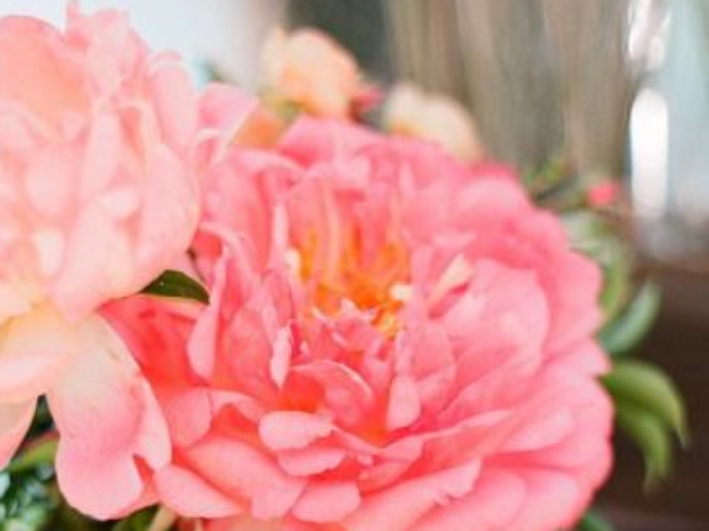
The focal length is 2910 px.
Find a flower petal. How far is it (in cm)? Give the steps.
Location: (105, 425)
Edge pixels: (97, 317), (113, 518)
Size in the image = sqrt((113 - 97)^2 + (518 - 317)^2) = 202 px
True size: about 5.5 cm
Distance from the camera = focal length * true size / size in the image = 2910 * 5.5 / 202 = 79.2 cm
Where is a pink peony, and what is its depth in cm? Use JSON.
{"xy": [373, 386], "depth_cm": 81.6}
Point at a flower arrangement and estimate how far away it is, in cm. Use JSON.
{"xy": [142, 400], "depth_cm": 79.5}
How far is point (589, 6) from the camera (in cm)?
125.7
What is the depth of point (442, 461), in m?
0.824
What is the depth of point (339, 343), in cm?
81.8
